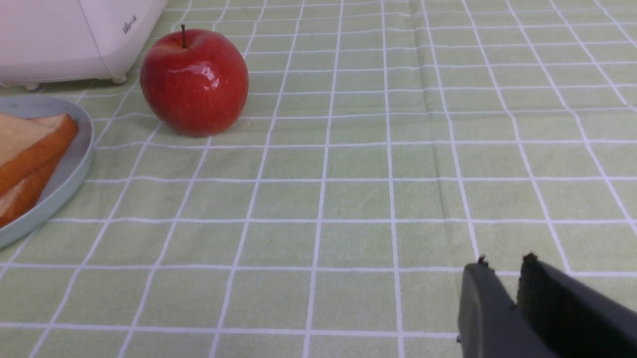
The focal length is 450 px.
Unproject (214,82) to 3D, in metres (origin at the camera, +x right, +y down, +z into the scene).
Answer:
(-0.082, -0.076, 0.329)

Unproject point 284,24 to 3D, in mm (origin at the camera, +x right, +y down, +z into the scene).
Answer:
(-49, -187, 520)

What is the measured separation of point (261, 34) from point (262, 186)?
0.252 m

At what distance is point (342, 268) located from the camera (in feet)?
0.868

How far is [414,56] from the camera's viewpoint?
443 millimetres

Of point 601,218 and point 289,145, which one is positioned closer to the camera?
point 601,218

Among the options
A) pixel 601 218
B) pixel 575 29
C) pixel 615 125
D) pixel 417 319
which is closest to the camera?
pixel 417 319

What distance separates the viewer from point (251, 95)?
41.4cm

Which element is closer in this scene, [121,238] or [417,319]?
[417,319]

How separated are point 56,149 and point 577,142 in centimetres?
38.2

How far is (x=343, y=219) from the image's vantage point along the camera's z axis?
293mm

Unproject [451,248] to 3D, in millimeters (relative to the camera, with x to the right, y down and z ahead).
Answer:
(73, 36, 269)

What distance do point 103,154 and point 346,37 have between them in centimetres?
27.0

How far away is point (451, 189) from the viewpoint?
306mm

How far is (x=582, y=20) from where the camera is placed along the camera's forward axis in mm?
471

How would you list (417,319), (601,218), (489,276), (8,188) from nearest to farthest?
(489,276)
(417,319)
(601,218)
(8,188)

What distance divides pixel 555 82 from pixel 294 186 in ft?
0.812

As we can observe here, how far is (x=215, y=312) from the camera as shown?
0.820 ft

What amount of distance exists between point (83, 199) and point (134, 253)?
0.075 meters

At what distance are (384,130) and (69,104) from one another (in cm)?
27.0

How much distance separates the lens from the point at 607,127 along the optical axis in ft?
1.117

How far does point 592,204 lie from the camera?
28.6 cm
